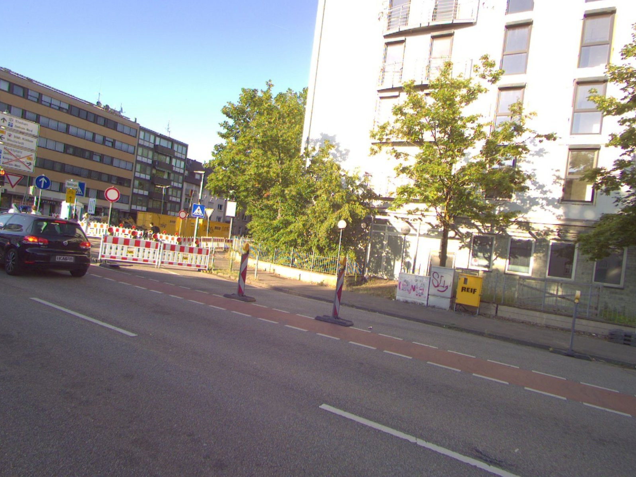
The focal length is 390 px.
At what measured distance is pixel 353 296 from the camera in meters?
14.3

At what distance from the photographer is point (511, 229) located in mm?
18001

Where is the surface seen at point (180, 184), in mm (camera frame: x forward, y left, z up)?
(77891, 27521, 10381)

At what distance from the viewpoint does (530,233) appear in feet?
57.9

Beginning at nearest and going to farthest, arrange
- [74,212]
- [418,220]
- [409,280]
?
1. [409,280]
2. [418,220]
3. [74,212]

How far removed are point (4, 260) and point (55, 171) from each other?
57.2m

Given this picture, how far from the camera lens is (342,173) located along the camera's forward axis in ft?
72.0

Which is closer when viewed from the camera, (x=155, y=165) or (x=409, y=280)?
(x=409, y=280)

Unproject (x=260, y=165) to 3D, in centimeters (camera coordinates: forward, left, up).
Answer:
(2070, 305, 367)

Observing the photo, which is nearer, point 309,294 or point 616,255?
point 309,294

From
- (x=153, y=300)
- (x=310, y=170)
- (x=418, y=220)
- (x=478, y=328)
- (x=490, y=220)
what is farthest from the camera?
(x=310, y=170)

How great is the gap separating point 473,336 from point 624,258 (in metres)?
10.5

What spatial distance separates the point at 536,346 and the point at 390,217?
31.2 ft

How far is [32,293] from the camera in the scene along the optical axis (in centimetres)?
741

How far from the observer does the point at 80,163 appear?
59.4 metres

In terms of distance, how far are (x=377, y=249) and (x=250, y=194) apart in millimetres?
8357

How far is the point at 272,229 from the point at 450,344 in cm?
1293

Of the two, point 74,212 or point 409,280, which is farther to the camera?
point 74,212

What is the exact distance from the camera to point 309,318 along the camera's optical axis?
909cm

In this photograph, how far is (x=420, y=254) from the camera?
19.7 metres

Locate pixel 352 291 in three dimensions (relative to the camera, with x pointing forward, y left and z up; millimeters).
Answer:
(15579, -1358, -2045)

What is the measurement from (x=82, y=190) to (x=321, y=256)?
13.4 m

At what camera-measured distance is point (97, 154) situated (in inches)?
2435
